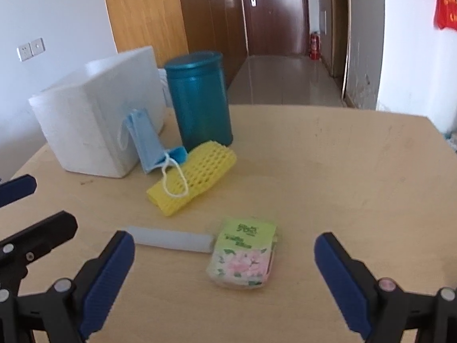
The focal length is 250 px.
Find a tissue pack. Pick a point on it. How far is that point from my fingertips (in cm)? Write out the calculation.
Where the fingertips would meet: pixel (226, 234), depth ≈ 12.9 cm
Tissue pack: pixel (244, 256), depth ≈ 21.5 cm
Forward = object depth - fingertip depth = 21.5 - 12.9 = 8.6 cm
Right of the fingertips ≈ 1.7 cm
Down from the fingertips ≈ 4.6 cm
Total distance = √(forward² + right² + down²) = √(8.6² + 1.7² + 4.6²) = 9.9 cm
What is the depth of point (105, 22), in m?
1.382
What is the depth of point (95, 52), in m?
1.364
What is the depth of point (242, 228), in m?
0.238
